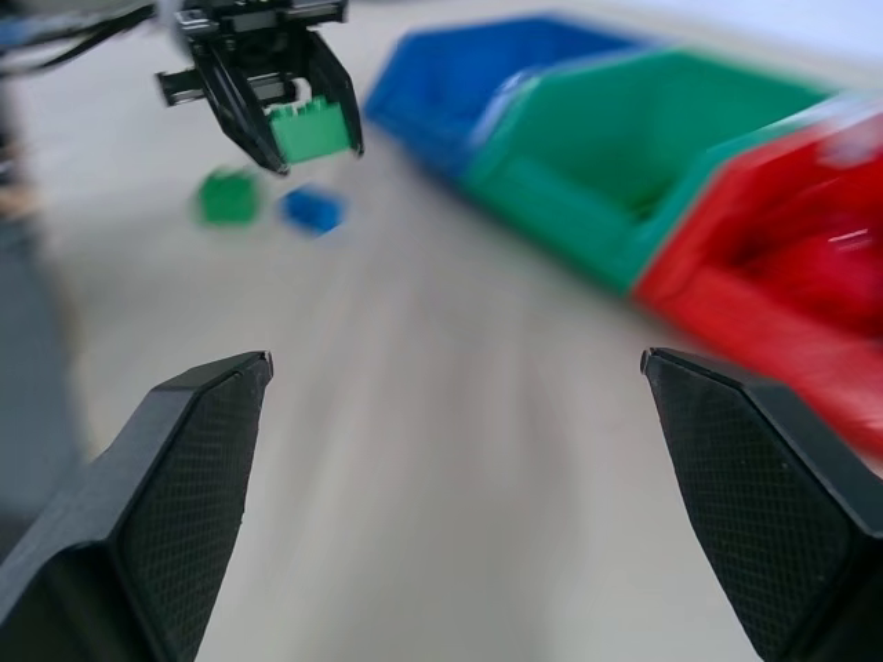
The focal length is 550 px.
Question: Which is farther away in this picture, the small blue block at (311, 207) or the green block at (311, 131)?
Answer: Of the small blue block at (311, 207) and the green block at (311, 131), the one with the larger depth is the small blue block.

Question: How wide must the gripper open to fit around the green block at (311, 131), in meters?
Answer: The breadth of the green block at (311, 131) is about 0.030 meters.

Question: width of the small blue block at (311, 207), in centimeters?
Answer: The small blue block at (311, 207) has a width of 3.5 centimeters.

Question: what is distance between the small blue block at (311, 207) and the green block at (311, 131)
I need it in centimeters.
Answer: The segment joining the small blue block at (311, 207) and the green block at (311, 131) has a length of 7.8 centimeters.

